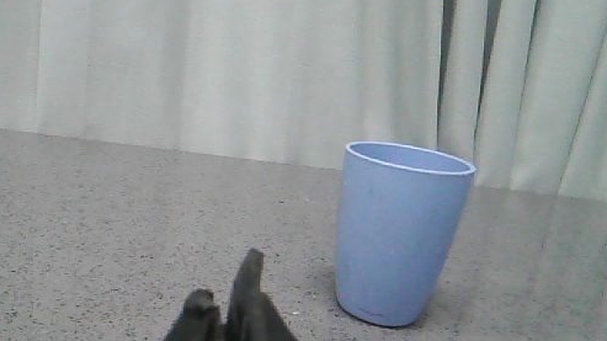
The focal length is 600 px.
<question>What gripper opening do I need for the blue cup?
[A] 1.5 inches
[B] 4.6 inches
[C] 8.0 inches
[D] 2.6 inches</question>
<answer>D</answer>
<question>camera to the blue cup distance pls
[A] 72.0 inches
[B] 41.2 inches
[C] 23.6 inches
[D] 13.5 inches</question>
<answer>D</answer>
<question>Before I go further, how long is the blue cup?
[A] 1.3 inches
[B] 9.3 inches
[C] 4.8 inches
[D] 2.5 inches</question>
<answer>C</answer>
